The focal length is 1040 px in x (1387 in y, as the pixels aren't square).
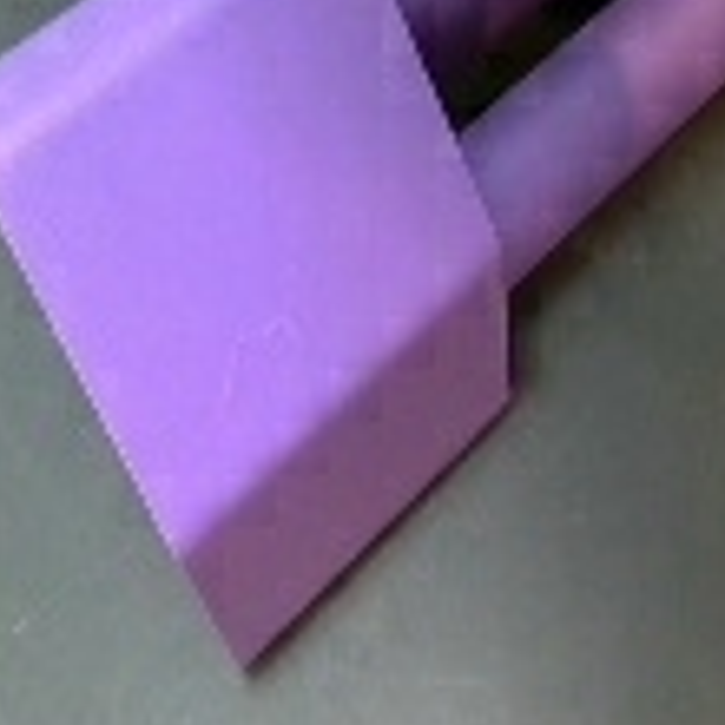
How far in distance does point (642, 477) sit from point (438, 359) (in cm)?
3.0

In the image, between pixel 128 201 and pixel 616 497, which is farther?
pixel 616 497

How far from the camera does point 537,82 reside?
0.126 m

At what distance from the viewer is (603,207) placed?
5.53 inches

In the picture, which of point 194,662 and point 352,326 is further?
point 194,662

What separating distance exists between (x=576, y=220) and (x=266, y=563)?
0.164 ft

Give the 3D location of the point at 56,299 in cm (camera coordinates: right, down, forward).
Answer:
(-2.7, -0.4, 9.7)

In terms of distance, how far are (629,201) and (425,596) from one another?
0.050m

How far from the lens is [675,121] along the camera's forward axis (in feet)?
0.428

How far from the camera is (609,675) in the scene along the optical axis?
11.6 centimetres

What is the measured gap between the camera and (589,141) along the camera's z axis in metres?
0.124

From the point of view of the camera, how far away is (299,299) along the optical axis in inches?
4.07

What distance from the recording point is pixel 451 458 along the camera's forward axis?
0.413ft

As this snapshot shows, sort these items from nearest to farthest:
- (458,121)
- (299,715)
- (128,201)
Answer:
1. (128,201)
2. (299,715)
3. (458,121)

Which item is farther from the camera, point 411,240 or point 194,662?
point 194,662

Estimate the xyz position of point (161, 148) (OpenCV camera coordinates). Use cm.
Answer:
(-1.8, -1.5, 9.8)

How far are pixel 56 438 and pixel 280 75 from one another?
60mm

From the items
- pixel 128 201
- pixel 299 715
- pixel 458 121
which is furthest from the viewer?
pixel 458 121

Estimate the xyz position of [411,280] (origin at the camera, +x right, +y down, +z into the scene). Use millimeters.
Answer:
(5, -6, 107)

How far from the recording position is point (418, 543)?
0.416 ft

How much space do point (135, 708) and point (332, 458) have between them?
0.119ft

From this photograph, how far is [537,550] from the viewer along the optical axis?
12.3 cm

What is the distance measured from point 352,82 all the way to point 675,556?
5.6cm
